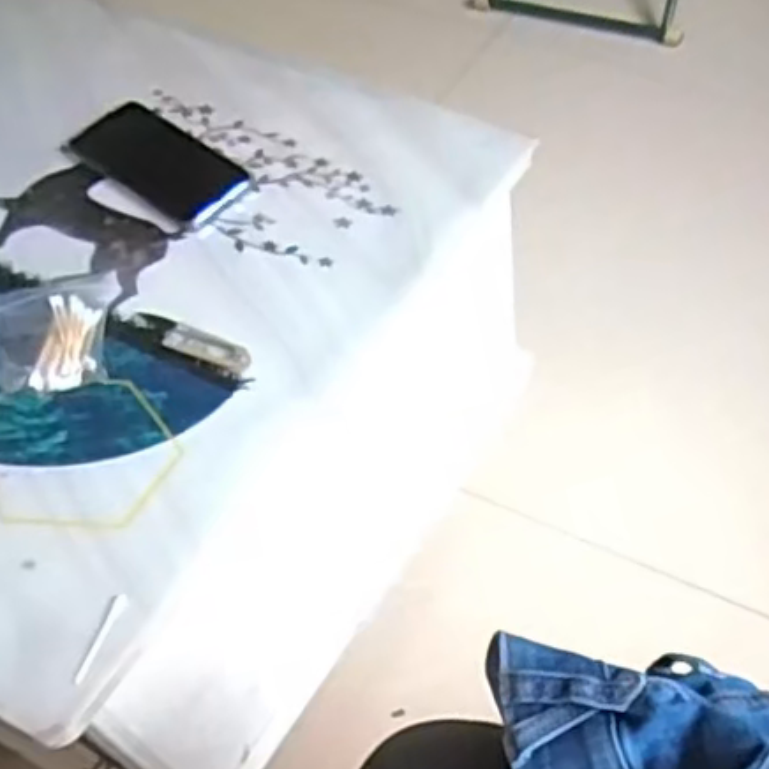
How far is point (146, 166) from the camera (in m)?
0.83
